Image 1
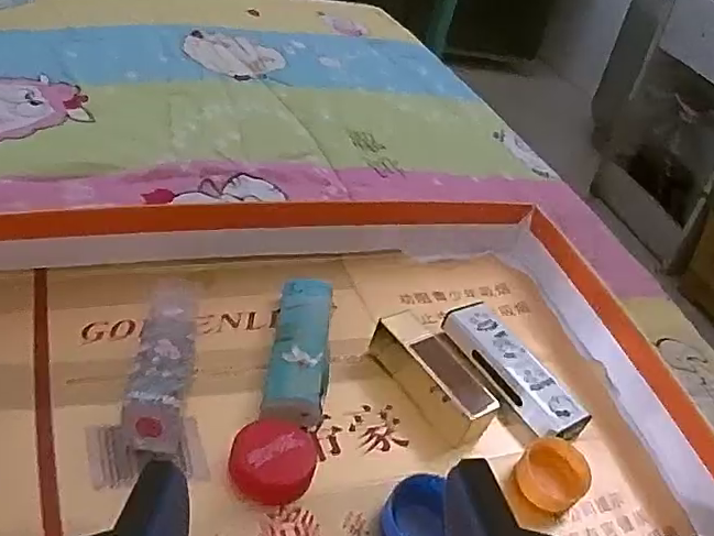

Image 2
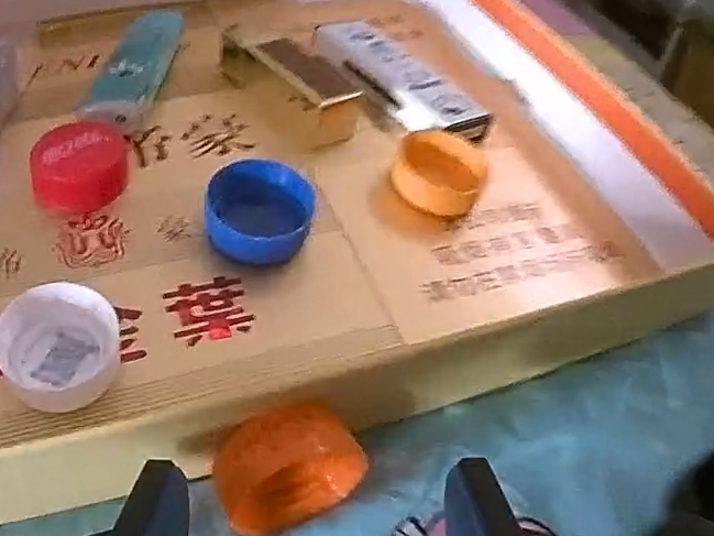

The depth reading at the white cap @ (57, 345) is 154 mm.
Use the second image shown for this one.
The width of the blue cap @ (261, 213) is 31 mm.
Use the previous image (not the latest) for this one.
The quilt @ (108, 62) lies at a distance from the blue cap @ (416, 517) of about 413 mm.
